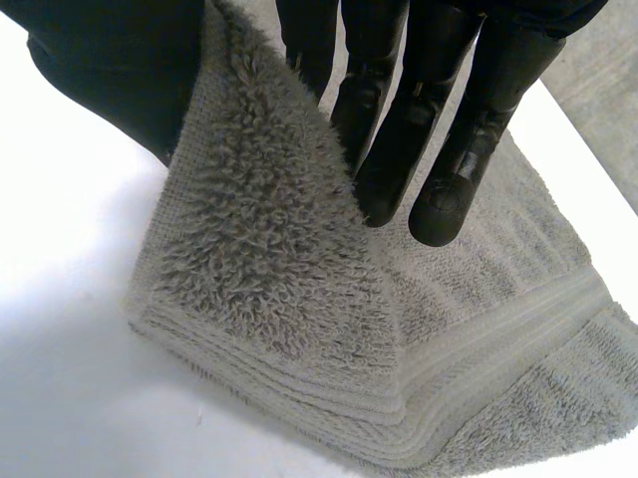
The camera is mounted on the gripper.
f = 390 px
Which would the camera see as farther away: the spot at pixel (554, 62) or the spot at pixel (612, 272)? Out of the spot at pixel (554, 62) and the spot at pixel (612, 272), the one further from the camera is the spot at pixel (554, 62).
What distance is the spot at pixel (559, 105) from the camera at in cm? The depth of the spot at pixel (559, 105) is 60.4 centimeters.
What's the distance from my viewpoint to the spot at pixel (586, 61) in cm? The image puts the spot at pixel (586, 61) at a depth of 57.5 centimeters.
Depth estimate for the spot at pixel (627, 108), please. I need it in cm. The z-distance from the camera to the spot at pixel (627, 108) is 54.2 centimeters.
What's the camera depth reading for the spot at pixel (617, 73) in cm? As far as I can tell, the spot at pixel (617, 73) is 54.8 centimeters from the camera.
How far does the camera sit from the spot at pixel (614, 195) in cm? The spot at pixel (614, 195) appears at a camera distance of 52.9 centimeters.
